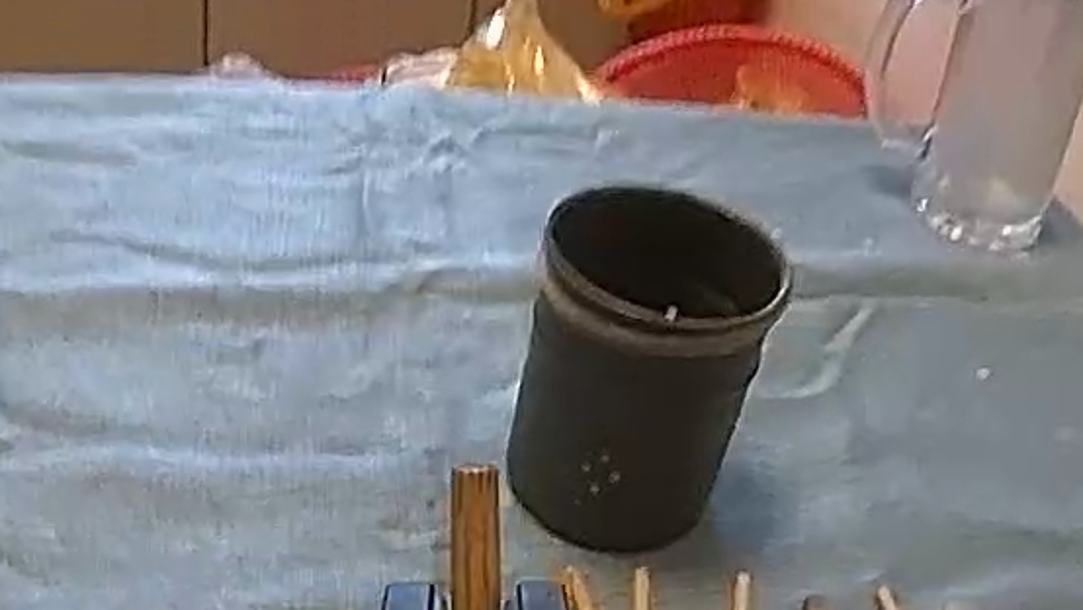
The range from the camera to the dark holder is 36.4 cm.
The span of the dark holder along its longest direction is 12.8 cm.
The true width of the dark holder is 7.4 cm.
